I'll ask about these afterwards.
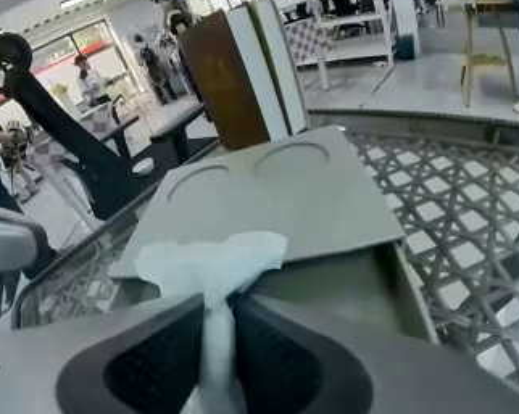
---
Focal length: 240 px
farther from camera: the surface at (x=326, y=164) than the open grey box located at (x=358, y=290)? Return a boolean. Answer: True
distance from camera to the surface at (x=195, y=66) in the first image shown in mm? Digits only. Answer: 345
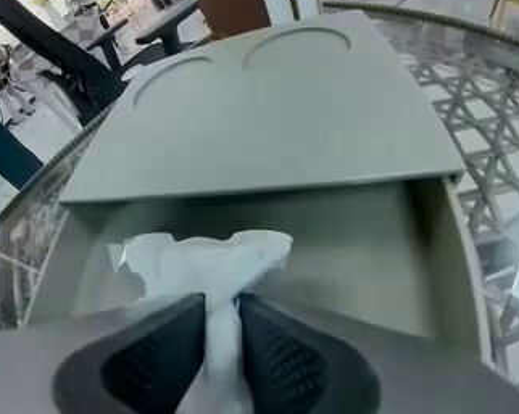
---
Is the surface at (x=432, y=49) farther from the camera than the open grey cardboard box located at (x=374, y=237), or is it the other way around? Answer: surface at (x=432, y=49)
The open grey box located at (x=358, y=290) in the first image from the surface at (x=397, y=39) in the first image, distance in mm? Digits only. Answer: 3387
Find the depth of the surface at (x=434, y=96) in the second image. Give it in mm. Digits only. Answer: 181
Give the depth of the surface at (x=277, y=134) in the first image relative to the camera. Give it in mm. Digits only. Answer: 348
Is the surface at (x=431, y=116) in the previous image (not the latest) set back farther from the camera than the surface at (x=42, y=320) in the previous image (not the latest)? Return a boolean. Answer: True
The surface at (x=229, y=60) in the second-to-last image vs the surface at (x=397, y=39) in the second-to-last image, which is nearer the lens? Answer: surface at (x=229, y=60) in the second-to-last image
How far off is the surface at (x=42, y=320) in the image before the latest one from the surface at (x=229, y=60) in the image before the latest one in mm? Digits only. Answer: 442
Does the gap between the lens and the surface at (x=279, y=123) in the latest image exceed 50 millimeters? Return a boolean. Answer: True
